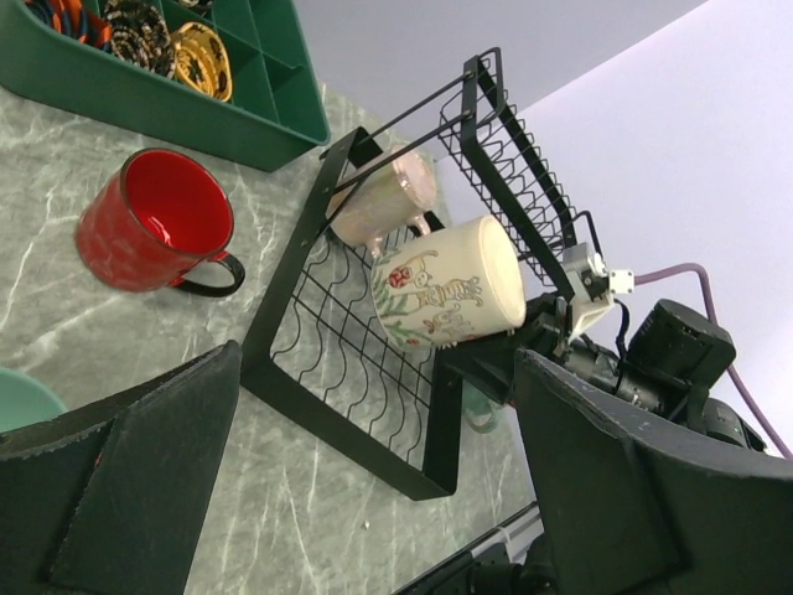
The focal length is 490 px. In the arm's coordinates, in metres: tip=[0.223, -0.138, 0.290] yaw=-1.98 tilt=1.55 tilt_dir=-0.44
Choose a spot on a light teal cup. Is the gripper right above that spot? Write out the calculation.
Light teal cup: pixel (29, 403)
Going straight down, the gripper lands at: (20, 500)
Offset right in the picture ≈ -0.030 m
Offset up in the picture ≈ 0.037 m
Picture right, in the arm's axes = (cos(yaw), sin(yaw)) = (cos(-1.98), sin(-1.98)) = (-0.398, -0.917)
Picture up, in the arm's axes = (-sin(yaw), cos(yaw)) = (0.917, -0.398)
Move = offset right * picture right + offset up * picture up = -0.030 * (-0.398, -0.917) + 0.037 * (0.917, -0.398) = (0.046, 0.013) m
New position = tip + move = (0.223, -0.138) + (0.046, 0.013) = (0.269, -0.125) m
Length of the move = sqrt(0.046^2 + 0.013^2) = 0.048 m
Lined up (within 0.02 m)? 0.048 >= 0.02, so no
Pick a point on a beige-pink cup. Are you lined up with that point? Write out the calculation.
Beige-pink cup: pixel (394, 197)
Going straight down, the gripper lands at: (20, 500)
Offset right in the picture ≈ 0.188 m
Offset up in the picture ≈ 0.349 m
Picture right, in the arm's axes = (cos(yaw), sin(yaw)) = (cos(-1.98), sin(-1.98)) = (-0.398, -0.917)
Picture up, in the arm's axes = (-sin(yaw), cos(yaw)) = (0.917, -0.398)
Move = offset right * picture right + offset up * picture up = 0.188 * (-0.398, -0.917) + 0.349 * (0.917, -0.398) = (0.245, -0.311) m
New position = tip + move = (0.223, -0.138) + (0.245, -0.311) = (0.468, -0.449) m
Length of the move = sqrt(0.245^2 + (-0.311)^2) = 0.396 m
Lined up (within 0.02 m)? 0.396 >= 0.02, so no
